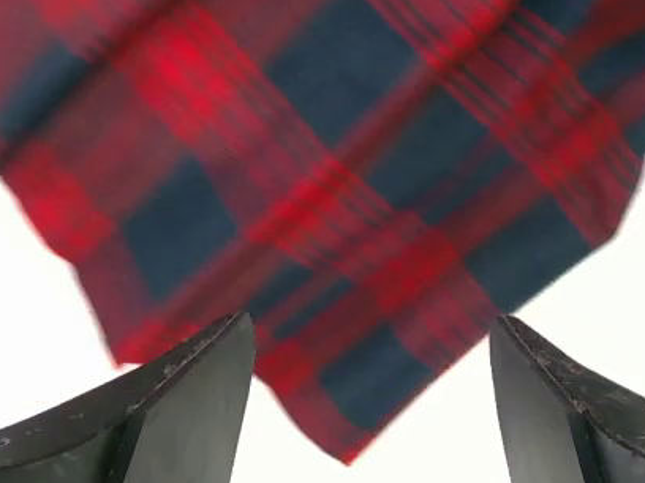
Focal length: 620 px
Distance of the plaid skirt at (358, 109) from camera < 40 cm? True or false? True
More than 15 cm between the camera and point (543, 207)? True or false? True
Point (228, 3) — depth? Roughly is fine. Depth: 22 cm.
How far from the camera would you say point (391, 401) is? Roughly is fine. It's 27 cm away.
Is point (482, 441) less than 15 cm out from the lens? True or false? False
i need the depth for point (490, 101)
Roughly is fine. It's 22 cm away.
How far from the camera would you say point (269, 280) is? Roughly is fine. Roughly 25 cm from the viewpoint.
